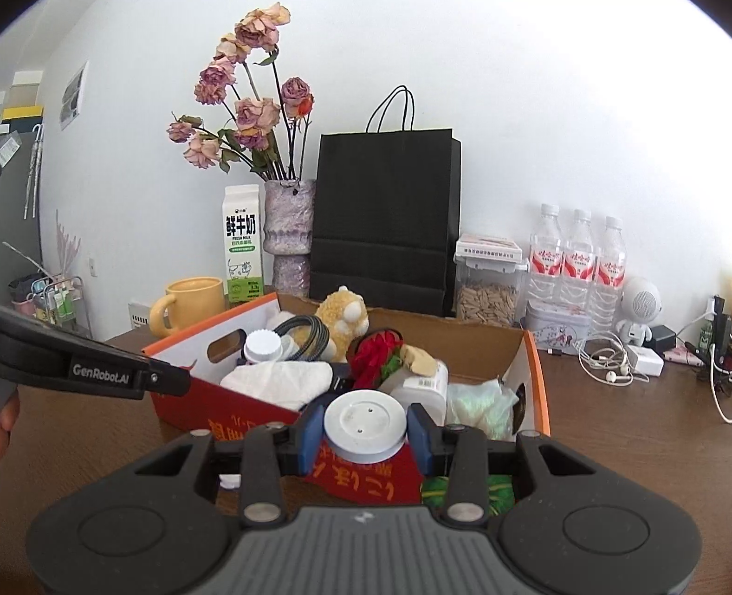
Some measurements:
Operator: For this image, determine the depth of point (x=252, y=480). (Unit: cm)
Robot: Maybe 6.3cm.
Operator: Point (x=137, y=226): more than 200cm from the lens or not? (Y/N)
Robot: N
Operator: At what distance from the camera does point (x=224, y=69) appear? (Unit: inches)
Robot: It's roughly 18.5in from the lens.
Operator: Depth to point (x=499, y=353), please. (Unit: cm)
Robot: The camera is 36.8cm from point (x=499, y=353).
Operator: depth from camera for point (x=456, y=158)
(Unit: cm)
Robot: I'd say 52.6cm.
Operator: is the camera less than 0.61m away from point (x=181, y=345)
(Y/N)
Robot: Y
